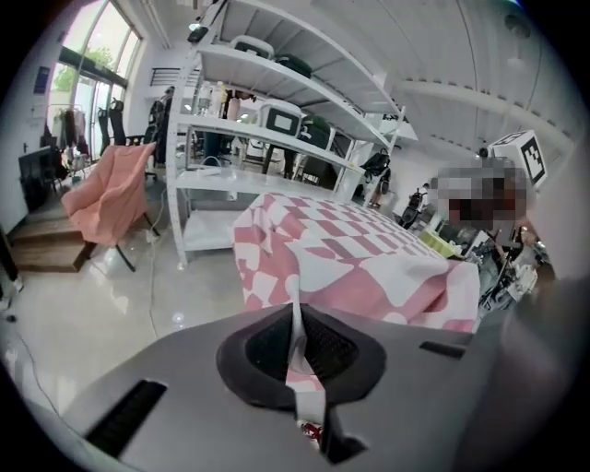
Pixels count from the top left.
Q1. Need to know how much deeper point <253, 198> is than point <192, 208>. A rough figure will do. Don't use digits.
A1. Forty-two centimetres.

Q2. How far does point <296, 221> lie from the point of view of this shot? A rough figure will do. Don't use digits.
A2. Thirty-five centimetres.

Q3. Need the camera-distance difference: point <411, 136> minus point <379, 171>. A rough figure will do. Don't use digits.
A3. One hundred thirty centimetres.

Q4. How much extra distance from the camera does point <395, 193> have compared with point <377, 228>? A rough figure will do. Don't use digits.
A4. Three hundred sixty-two centimetres.

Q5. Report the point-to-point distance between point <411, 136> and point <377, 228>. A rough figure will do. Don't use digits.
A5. Four hundred forty-two centimetres.

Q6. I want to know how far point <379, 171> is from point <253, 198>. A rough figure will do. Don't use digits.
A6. One hundred fifty-five centimetres.

